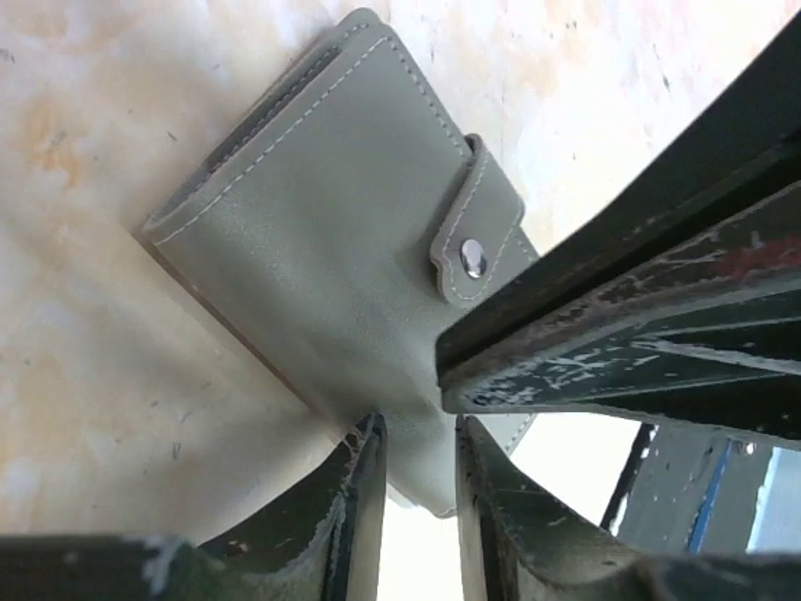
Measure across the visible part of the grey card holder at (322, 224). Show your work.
Real size: about 7.5 cm
Opposite edges: (284, 379), (495, 161)
Size in pixels = sqrt((495 - 284)^2 + (379 - 161)^2) = 303 px
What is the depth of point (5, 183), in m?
0.11
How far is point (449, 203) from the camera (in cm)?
15.3
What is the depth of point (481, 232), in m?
0.15
